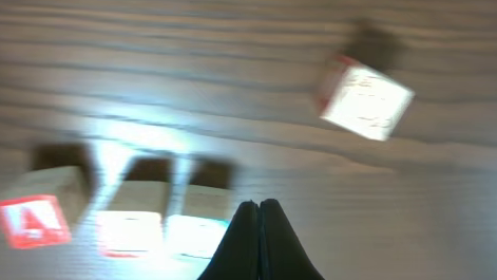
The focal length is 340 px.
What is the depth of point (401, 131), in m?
0.21
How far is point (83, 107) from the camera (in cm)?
19.2
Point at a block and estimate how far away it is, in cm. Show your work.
Pixel: (40, 206)
Endpoints: (37, 171), (49, 245)
Size in the image = √((49 − 37)² + (245 − 171)²) = 75 px
True size ≈ 4.2 cm
Depth = focal length × true size ÷ size in the image = 340 × 4.2 ÷ 75 = 19.0 cm
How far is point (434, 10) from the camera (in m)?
0.19
